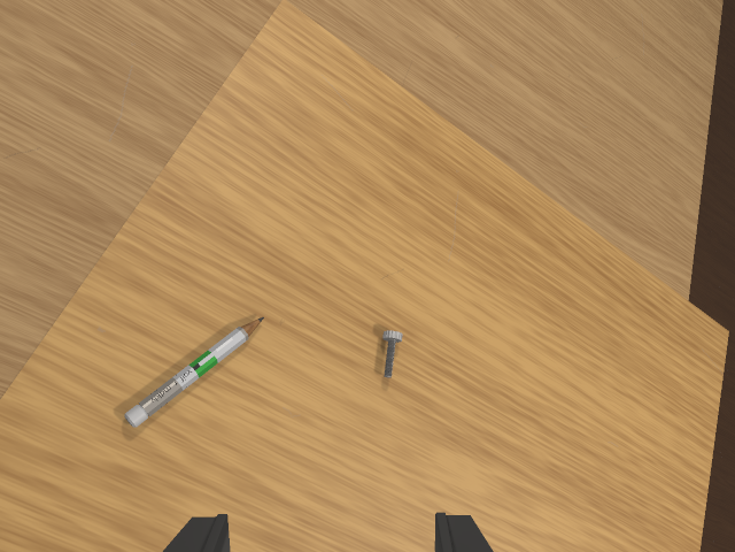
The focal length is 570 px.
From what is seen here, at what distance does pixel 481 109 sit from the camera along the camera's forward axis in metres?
0.445

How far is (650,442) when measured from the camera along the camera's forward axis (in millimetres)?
438

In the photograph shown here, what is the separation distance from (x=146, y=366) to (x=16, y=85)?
6.40 inches

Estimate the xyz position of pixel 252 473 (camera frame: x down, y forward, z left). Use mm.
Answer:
(105, 305, 62)

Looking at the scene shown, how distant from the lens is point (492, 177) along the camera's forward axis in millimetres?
432

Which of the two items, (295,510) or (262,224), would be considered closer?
(295,510)

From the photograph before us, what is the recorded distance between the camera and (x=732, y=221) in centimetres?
203.3

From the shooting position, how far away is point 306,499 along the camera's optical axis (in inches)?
12.36

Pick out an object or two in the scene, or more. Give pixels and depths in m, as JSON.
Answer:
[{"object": "pencil", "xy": [190, 374], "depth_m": 0.295}, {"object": "bolt", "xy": [391, 351], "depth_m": 0.350}]

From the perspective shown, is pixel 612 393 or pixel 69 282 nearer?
pixel 69 282

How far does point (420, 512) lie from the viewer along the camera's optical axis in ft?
1.121

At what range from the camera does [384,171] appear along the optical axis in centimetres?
39.0

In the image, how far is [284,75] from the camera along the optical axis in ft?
1.226

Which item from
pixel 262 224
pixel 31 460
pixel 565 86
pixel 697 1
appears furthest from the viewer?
pixel 697 1

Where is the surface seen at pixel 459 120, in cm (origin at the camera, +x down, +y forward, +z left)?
(-11.8, 43.3, -7.0)

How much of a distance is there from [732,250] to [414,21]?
198.7 centimetres

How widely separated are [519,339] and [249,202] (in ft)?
0.687

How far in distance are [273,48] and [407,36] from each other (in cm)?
11.1
